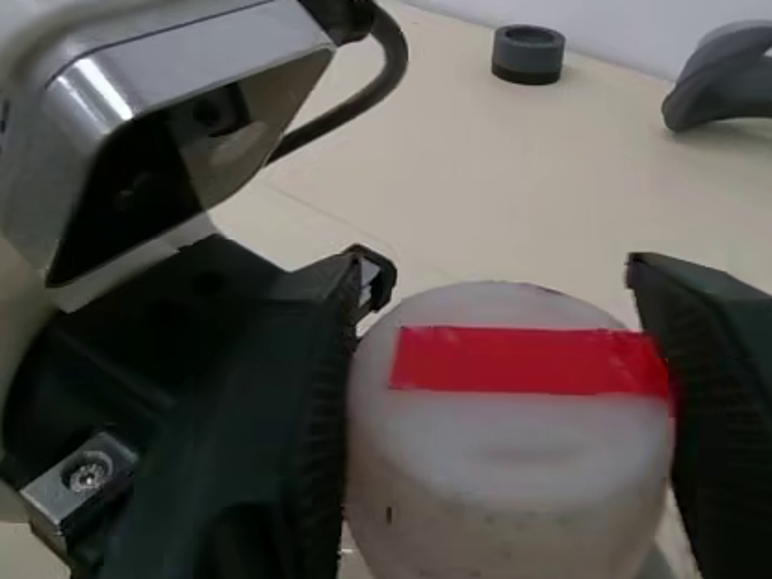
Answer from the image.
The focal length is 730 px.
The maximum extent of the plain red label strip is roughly 1.2 inches.
